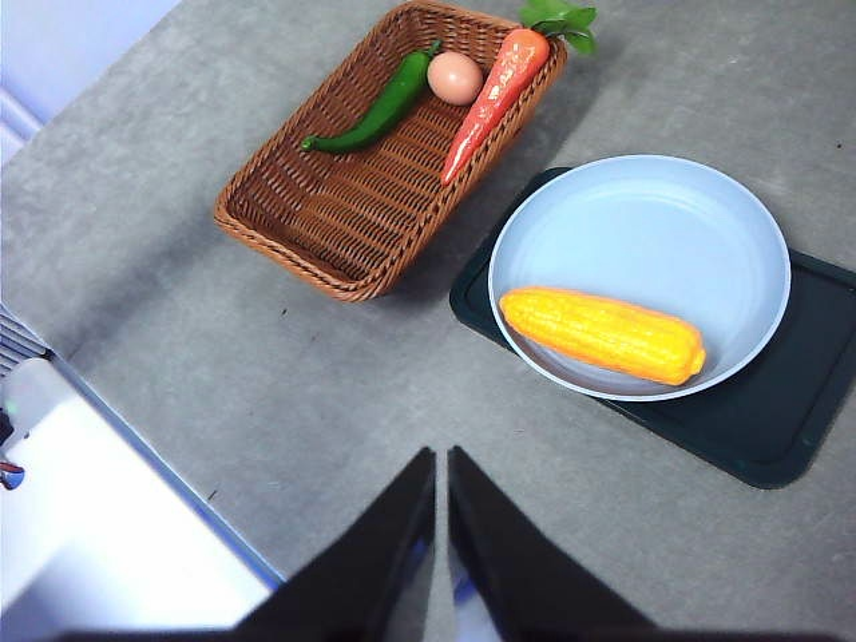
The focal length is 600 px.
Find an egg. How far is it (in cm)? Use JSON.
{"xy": [456, 79], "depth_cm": 53.8}
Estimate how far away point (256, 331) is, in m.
0.519
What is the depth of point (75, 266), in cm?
61.7
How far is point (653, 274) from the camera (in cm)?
44.2
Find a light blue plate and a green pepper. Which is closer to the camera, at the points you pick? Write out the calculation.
Light blue plate: pixel (658, 233), depth ≈ 45.5 cm
Green pepper: pixel (408, 80), depth ≈ 56.0 cm
Compare the depths: 45.5 < 56.0
Closer to the camera: light blue plate
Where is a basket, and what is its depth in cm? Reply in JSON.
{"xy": [343, 220], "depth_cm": 53.9}
